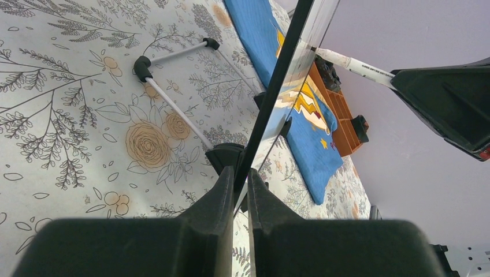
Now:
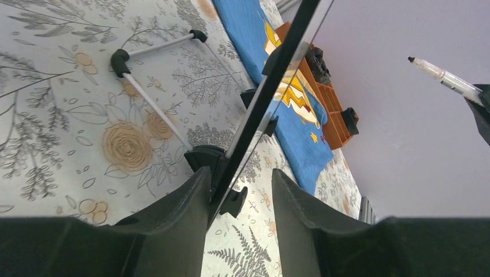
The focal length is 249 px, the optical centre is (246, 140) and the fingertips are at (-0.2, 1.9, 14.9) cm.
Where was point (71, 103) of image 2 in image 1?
[99, 102]
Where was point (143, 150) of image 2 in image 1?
[162, 148]
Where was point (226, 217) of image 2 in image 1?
[237, 216]
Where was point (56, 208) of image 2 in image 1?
[84, 198]
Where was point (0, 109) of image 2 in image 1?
[40, 106]
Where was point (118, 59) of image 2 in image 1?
[141, 65]
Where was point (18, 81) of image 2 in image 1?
[54, 81]
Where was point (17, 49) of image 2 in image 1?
[54, 53]
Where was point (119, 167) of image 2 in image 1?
[140, 164]
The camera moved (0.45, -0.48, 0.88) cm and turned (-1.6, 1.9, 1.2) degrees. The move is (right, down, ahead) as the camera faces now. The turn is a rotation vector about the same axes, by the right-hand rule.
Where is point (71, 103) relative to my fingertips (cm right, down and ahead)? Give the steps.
Match in image 1: (99, 102)
Lens distortion: small
With the camera's turn undone = (99, 102) rotated by (1.6, -1.9, -1.2) degrees = (86, 97)
Shift in x = 86 - 71 = 15 px
Pixels from centre = 86 - 246 = -160 px
Depth = (focal length × move right - pixels from centre × move ahead) / shift = (249 × 0.45 - (-160) × 0.88) / 15 = (112.05 - (-140.8)) / 15 = 252.85 / 15 = 16.9 cm
Right of the camera ≈ -12.0 cm
Down from the camera ≈ -2.6 cm
Offset = (right, down, depth) - fingertips = (-12.0, -2.6, 16.9) - (-0.2, 1.9, 14.9) = (-11.8, -4.5, 2.0) cm
Between the fingers? no
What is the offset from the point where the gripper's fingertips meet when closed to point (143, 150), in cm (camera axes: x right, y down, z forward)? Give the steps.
Match in image 1: (162, 148)
Lens distortion: small
With the camera's turn undone = (162, 148) rotated by (1.6, -1.9, -1.2) degrees = (153, 143)
Shift in x = 153 - 143 = 10 px
Pixels from centre = 153 - 246 = -93 px
Depth = (focal length × move right - pixels from centre × move ahead) / shift = (249 × 0.45 - (-93) × 0.88) / 10 = (112.05 - (-81.84)) / 10 = 193.89 / 10 = 19.4 cm
Right of the camera = (x - centre x) × depth / focal length = (143 - 246) × 19.4 / 249 = -8.0 cm
Down from the camera = (y - centre y) × depth / focal length = (150 - 140) × 19.4 / 249 = 0.8 cm
Offset = (right, down, depth) - fingertips = (-8.0, 0.8, 19.4) - (-0.2, 1.9, 14.9) = (-7.8, -1.1, 4.5) cm
Between the fingers? no
